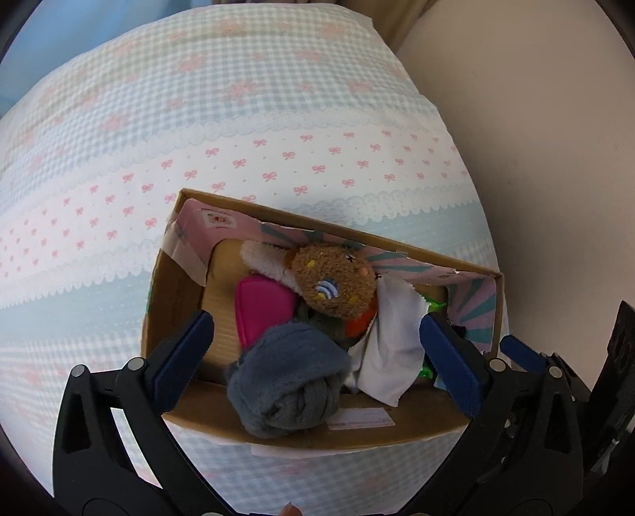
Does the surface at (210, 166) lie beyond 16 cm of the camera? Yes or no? Yes.
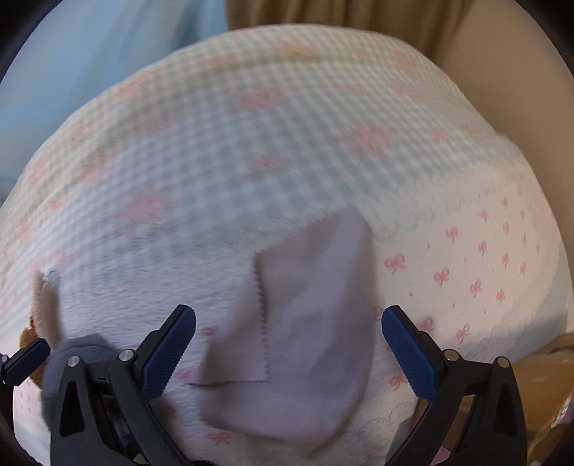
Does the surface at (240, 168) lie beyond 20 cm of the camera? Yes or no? No.
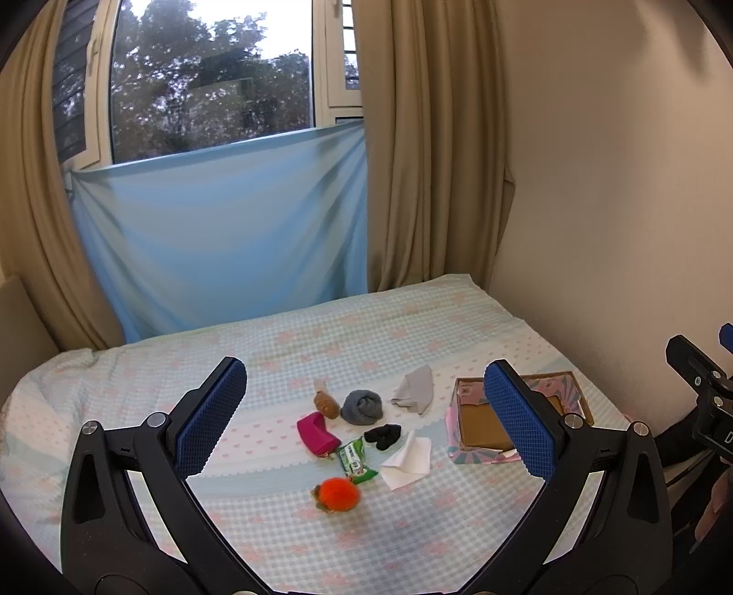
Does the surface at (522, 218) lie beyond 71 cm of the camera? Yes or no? Yes.
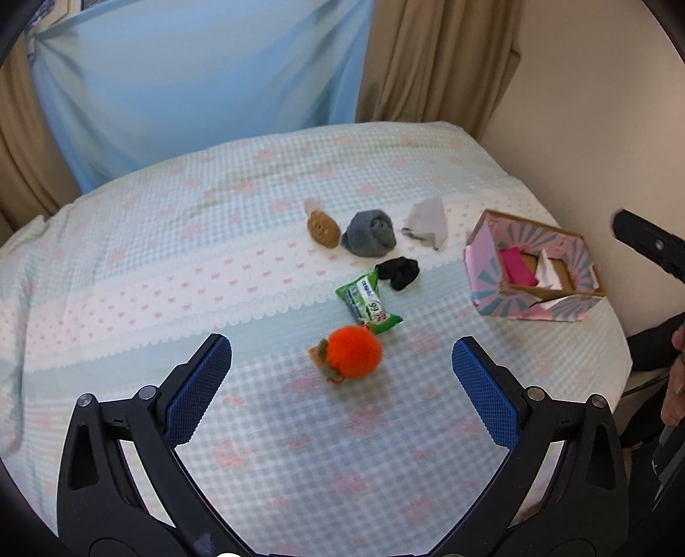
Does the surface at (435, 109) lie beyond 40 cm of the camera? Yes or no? Yes.
